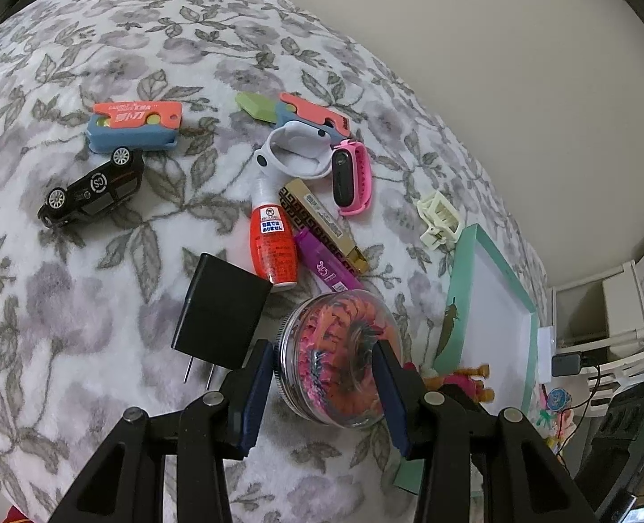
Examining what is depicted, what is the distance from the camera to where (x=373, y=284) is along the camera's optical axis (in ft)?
0.72

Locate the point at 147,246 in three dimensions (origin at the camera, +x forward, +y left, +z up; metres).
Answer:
(0.140, 0.104, 0.010)

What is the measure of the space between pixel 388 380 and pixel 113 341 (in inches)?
5.56

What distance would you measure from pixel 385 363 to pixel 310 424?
0.317 ft

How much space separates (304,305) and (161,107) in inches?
6.63

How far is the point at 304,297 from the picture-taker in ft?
0.61

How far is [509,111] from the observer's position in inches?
14.14

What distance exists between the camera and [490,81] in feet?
1.11

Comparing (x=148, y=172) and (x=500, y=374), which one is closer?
(x=148, y=172)

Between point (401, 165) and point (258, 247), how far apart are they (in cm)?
21.0

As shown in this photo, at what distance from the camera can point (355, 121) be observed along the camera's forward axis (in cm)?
27.8

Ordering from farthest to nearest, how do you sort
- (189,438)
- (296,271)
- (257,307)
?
(296,271), (257,307), (189,438)

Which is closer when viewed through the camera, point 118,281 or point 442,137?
point 118,281

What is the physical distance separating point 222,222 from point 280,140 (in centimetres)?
8.4

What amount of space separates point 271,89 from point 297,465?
1.043ft

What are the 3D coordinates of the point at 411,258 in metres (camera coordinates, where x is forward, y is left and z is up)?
(0.254, -0.086, 0.003)

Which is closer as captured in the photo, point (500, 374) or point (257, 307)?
point (257, 307)

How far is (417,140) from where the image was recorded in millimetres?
331

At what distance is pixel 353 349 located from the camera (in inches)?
4.66

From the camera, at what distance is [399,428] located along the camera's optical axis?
70mm

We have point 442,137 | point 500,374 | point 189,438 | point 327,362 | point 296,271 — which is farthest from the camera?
point 442,137

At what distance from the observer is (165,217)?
0.495 ft

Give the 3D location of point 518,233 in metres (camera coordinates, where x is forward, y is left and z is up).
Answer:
(0.474, -0.416, 0.066)
